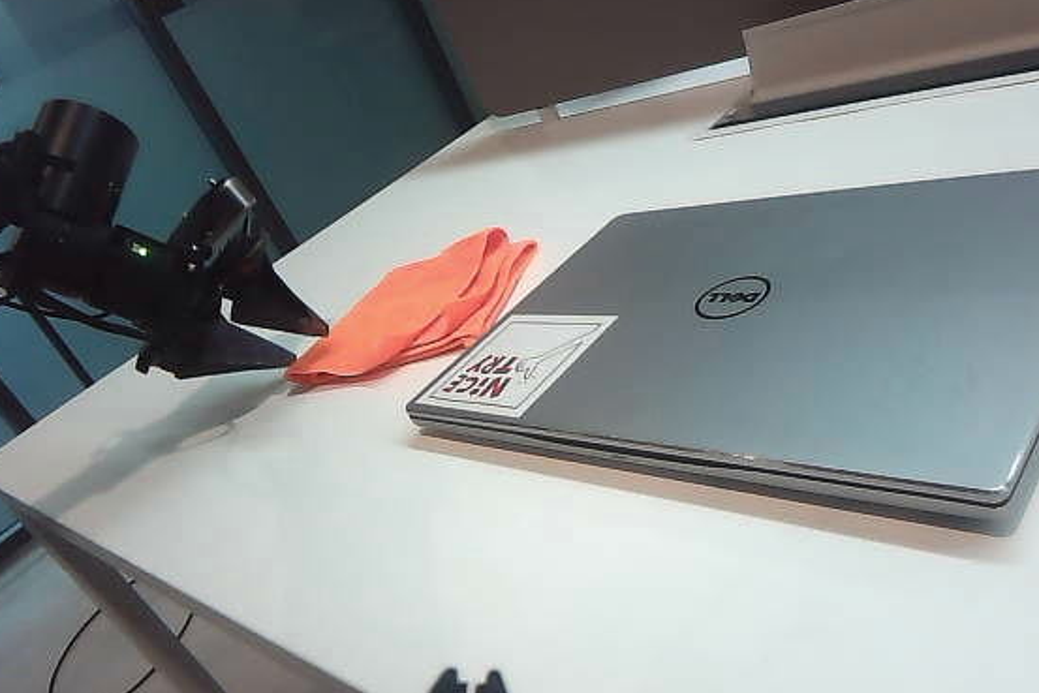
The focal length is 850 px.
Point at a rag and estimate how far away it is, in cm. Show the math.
Location: (421, 307)
Opposite edges: (286, 372), (530, 263)
Size in the image = √((530 − 286)² + (372 − 263)²) = 267 px
Actual size ≈ 20.2 cm
Distance from the camera = focal length × actual size / size in the image = 850 × 20.2 / 267 = 64.3 cm
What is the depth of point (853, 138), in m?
0.610
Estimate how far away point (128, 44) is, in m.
2.939
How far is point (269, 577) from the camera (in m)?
0.433
